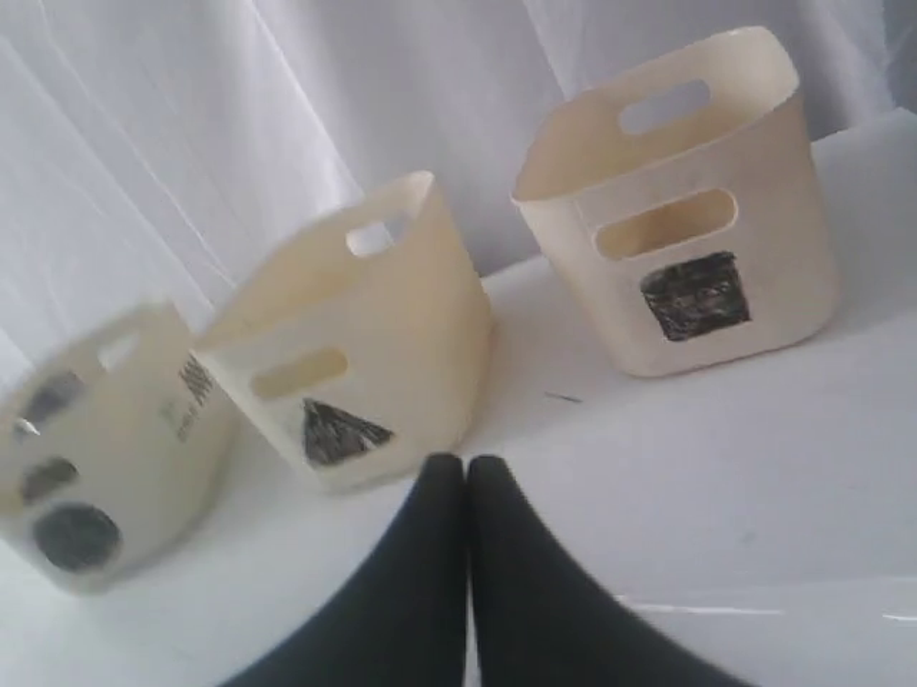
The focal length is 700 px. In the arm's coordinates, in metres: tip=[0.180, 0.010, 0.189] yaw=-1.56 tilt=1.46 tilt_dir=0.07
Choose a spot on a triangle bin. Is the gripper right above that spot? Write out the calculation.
Triangle bin: at (358, 358)
Where the gripper would land: below the picture
Gap right in the picture ≈ -0.140 m
Gap up in the picture ≈ 0.352 m
Picture right, in the arm's axes = (cos(yaw), sin(yaw)) = (cos(-1.56), sin(-1.56)) = (0.011, -1.000)
Picture up, in the arm's axes = (-sin(yaw), cos(yaw)) = (1.000, 0.011)
Move = gap right × picture right + gap up × picture up = -0.140 × (0.011, -1.000) + 0.352 × (1.000, 0.011) = (0.350, 0.144) m
New position = tip + move = (0.180, 0.010) + (0.350, 0.144) = (0.530, 0.154) m
Length of the move = √(0.350² + 0.144²) = 0.378 m
Lined up (within 0.02 m)? 0.378 ≥ 0.02, so no
